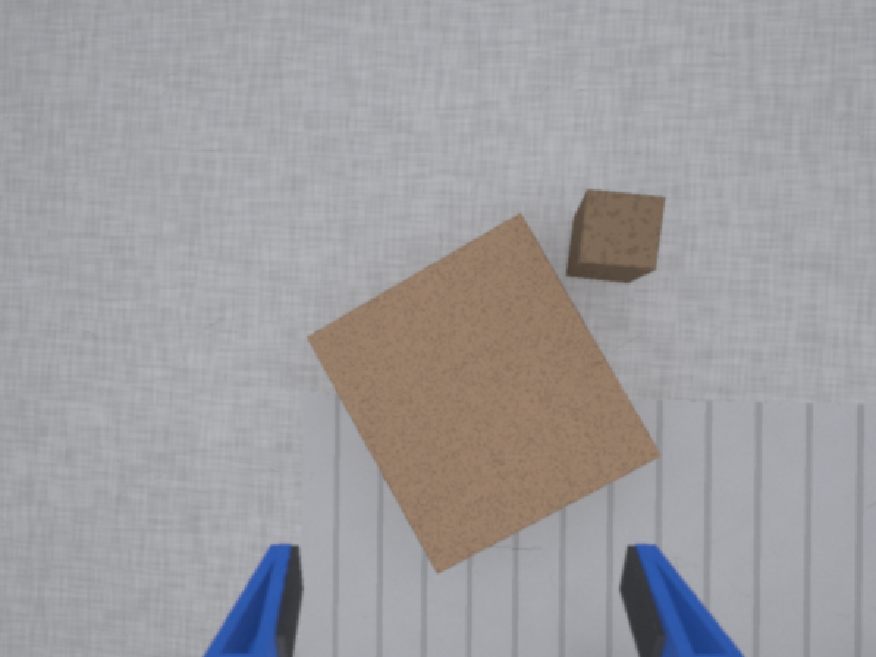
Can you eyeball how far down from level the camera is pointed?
About 85 deg
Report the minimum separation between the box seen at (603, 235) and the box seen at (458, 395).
About 0.5 cm
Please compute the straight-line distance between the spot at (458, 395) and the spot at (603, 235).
About 9.6 cm
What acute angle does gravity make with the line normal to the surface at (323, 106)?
About 0 deg
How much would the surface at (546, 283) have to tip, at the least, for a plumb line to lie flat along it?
About 90 deg
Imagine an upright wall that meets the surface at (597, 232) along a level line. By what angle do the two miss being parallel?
About 90 deg
